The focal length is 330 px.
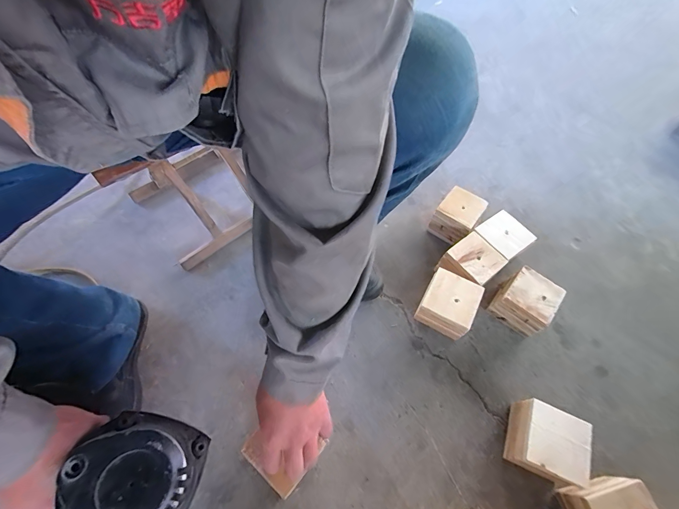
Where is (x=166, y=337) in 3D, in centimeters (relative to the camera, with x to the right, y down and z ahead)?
(-33.5, 16.1, 63.8)

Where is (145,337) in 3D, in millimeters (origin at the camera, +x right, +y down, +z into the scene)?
(-374, 159, 632)

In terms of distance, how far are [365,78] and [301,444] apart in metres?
0.42

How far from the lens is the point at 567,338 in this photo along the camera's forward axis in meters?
0.69

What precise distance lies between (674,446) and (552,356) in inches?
9.00

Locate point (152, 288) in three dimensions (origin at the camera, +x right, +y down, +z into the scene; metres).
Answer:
(-0.391, 0.071, 0.685)

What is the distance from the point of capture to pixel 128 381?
1.799ft

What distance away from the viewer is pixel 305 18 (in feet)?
0.49

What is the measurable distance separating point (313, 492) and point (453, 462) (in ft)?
0.77

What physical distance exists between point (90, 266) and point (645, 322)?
3.897 feet

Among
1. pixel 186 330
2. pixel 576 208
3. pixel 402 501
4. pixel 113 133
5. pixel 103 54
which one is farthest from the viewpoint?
pixel 576 208

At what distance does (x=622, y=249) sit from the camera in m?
0.82

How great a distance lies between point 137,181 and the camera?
818mm

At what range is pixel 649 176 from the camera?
97.3cm

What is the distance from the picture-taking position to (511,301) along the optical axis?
62.1cm

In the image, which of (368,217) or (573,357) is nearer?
(368,217)

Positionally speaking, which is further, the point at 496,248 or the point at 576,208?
the point at 576,208

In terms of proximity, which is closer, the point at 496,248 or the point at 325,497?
the point at 325,497

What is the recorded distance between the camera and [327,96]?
0.592 feet

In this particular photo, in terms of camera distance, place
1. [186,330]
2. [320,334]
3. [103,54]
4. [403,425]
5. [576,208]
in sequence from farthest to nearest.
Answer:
[576,208]
[186,330]
[403,425]
[320,334]
[103,54]

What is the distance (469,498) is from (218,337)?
0.51 metres

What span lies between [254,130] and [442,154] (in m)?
0.22

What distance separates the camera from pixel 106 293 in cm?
55.6
